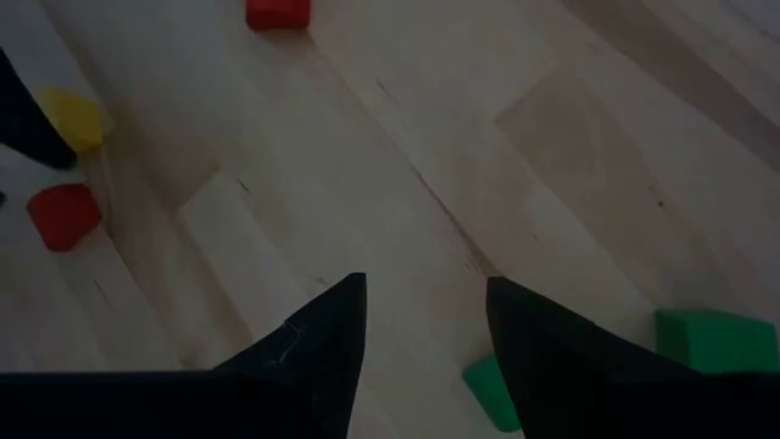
(1) Say the robot moves its gripper 7.9 centimeters forward in the direction it's pointing. Would the fingertips end up past where they'd be level with the green block at column 483, row 377?
Solution: Yes
(2) Is the green block at column 483, row 377 to the right of the gripper?
Solution: Yes
(3) If we moved the yellow cube at column 71, row 114 instead of the camera, which way sideways would it need to go to be horizontally centred in the photo?
Solution: Right
(4) In the camera view, which way is the green block at column 483, row 377 from the red block at column 63, row 209: left or right?
Solution: Right
(5) Image-space vertical direction of the green block at column 483, row 377 relative to the yellow cube at column 71, row 114: up or down?
Solution: Down
